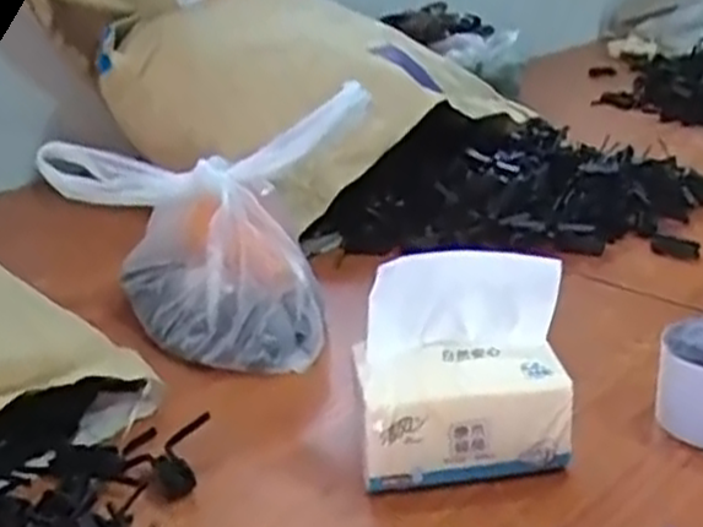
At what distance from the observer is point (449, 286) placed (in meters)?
0.58

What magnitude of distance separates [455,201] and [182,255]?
310mm

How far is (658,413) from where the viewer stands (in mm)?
618

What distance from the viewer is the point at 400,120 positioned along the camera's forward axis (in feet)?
3.28

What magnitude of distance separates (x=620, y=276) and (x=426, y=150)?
0.841 feet

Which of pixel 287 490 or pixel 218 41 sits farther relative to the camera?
pixel 218 41

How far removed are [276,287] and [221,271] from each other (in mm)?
57

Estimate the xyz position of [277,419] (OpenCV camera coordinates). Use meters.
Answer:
(-0.054, 0.115, 0.665)

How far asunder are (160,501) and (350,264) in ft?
1.26

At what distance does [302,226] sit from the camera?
87.9 cm

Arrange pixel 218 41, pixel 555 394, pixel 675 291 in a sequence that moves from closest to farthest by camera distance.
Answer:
pixel 555 394 < pixel 675 291 < pixel 218 41

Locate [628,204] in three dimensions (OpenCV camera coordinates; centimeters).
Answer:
(29.6, -6.4, 94.7)

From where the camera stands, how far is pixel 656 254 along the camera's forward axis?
0.89 meters

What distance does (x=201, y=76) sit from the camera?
2.998ft

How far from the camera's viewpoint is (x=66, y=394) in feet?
2.10

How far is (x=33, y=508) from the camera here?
542 mm

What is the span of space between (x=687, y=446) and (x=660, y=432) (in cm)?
2.5

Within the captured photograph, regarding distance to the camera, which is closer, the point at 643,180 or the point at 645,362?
the point at 645,362

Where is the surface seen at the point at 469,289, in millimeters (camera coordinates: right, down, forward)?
(76, 17, 575)

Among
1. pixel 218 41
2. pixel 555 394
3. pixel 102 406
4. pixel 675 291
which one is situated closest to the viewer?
pixel 555 394

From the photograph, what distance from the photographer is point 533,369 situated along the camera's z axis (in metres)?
0.56

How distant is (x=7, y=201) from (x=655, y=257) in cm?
78.2

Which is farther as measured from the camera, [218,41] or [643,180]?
[218,41]
